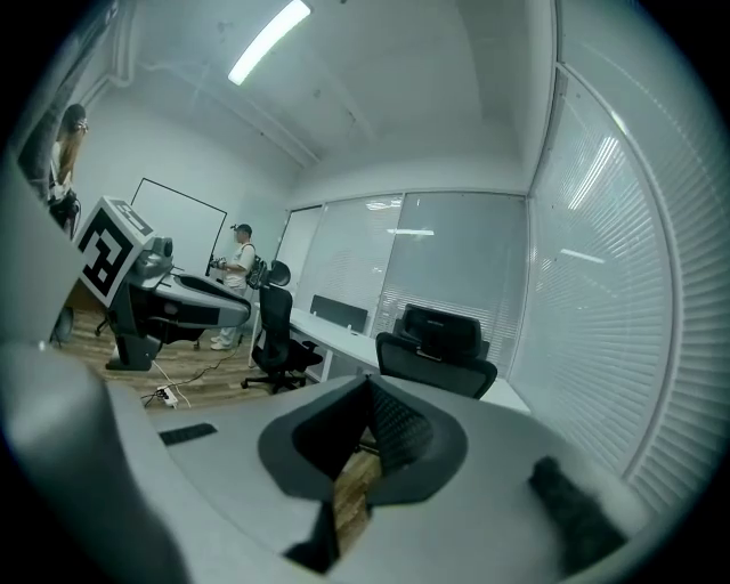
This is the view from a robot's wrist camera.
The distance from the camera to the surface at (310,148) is 266 centimeters.
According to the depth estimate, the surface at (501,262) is 127 centimeters from the camera.
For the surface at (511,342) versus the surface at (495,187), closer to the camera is the surface at (511,342).
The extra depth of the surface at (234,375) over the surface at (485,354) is 25 centimeters.
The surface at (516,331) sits 112 centimeters from the camera.
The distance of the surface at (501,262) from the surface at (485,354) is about 78 centimeters.
